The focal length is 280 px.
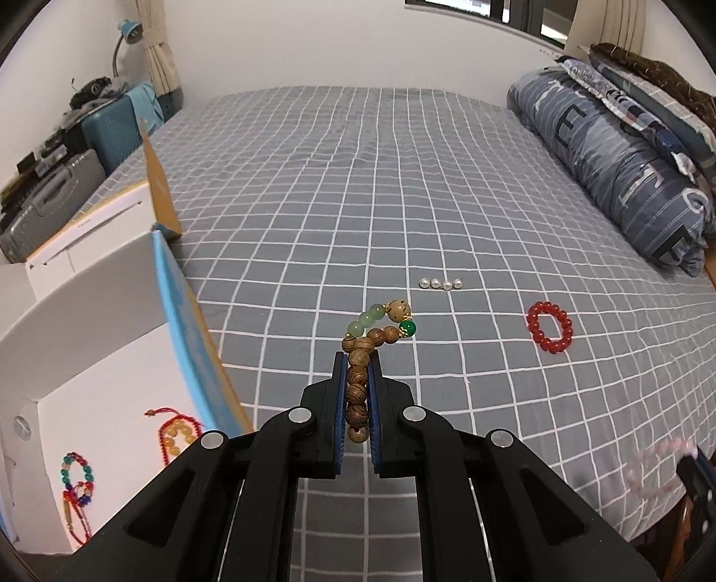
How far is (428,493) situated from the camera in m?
0.047

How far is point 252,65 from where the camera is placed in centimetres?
81.3

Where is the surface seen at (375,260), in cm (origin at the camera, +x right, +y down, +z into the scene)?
(2.3, -3.9, 36.0)

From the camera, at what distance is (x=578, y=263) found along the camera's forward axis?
37.9 centimetres

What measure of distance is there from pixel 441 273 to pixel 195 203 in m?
0.460

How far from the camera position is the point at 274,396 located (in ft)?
0.788

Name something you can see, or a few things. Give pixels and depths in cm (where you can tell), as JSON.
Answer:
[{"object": "open white box", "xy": [104, 383]}, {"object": "red-and-yellow bracelet", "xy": [172, 431]}, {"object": "blue lamp", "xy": [130, 32]}, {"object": "checked grey bed", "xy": [311, 200], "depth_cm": 45.9}, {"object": "multicoloured bracelet", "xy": [77, 484]}, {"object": "wooden bead bracelet", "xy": [359, 383]}]

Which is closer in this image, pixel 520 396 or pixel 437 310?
pixel 520 396

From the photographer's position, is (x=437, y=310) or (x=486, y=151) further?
(x=486, y=151)

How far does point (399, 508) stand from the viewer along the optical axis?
0.576 ft

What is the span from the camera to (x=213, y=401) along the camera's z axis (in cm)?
14.3

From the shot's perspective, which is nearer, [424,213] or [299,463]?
[299,463]

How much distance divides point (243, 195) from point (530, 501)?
0.549m

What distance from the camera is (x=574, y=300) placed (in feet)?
1.058

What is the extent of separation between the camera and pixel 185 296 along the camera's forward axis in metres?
0.225

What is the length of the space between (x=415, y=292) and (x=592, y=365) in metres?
0.258

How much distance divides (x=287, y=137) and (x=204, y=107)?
57.0 cm

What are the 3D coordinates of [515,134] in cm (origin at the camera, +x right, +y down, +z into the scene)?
(54.9, -54.5, 75.9)
